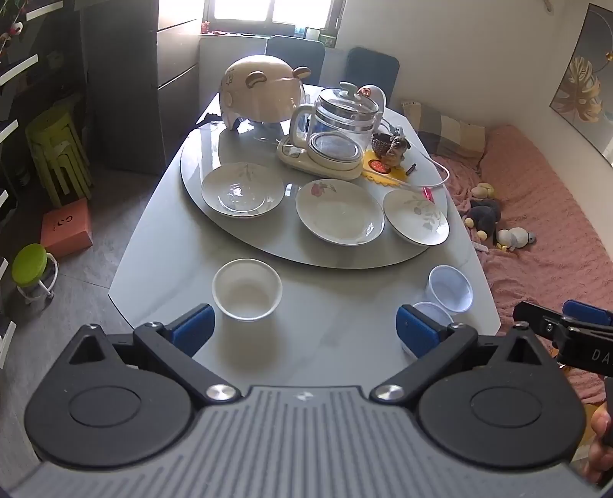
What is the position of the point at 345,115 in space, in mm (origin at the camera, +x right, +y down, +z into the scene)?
(93, -293, 621)

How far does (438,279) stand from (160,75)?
5.184ft

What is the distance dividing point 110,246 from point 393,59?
2.10 m

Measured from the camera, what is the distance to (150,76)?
120.2cm

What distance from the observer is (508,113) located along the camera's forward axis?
1.72 metres

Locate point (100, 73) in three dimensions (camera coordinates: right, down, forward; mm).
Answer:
(-1185, -983, 1152)

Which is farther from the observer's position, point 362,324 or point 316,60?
point 316,60

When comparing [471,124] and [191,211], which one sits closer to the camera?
[191,211]

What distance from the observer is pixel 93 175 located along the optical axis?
64.11 inches

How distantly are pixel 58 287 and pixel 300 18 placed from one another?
2.20 meters

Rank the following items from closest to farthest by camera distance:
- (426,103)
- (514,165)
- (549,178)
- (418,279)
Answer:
(418,279) → (549,178) → (514,165) → (426,103)

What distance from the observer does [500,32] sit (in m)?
1.27

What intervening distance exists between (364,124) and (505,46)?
1867 millimetres

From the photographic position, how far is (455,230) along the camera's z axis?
30.12 inches

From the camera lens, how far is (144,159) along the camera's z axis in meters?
1.63

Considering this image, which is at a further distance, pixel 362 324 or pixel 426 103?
pixel 426 103

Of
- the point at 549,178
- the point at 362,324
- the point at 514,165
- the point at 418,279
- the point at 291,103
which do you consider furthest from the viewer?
the point at 514,165

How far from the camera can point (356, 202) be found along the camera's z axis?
0.69 meters

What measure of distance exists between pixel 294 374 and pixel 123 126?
1739 millimetres

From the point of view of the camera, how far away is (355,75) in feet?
5.47

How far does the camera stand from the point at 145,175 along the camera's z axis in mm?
1764

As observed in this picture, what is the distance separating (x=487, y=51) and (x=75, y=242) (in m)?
2.92

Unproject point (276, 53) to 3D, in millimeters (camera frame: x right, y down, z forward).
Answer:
(-165, -1103, 1440)
